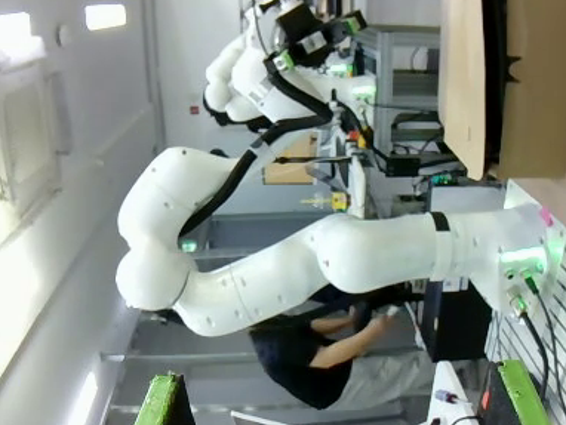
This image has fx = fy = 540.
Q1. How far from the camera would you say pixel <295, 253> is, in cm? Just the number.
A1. 86.5

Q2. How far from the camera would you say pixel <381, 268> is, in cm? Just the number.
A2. 82.3

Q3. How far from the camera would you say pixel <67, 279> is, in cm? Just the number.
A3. 325.1

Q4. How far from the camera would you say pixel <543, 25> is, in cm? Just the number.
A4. 48.8

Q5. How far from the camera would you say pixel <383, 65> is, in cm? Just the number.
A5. 221.1

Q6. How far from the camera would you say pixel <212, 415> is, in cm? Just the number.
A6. 361.4

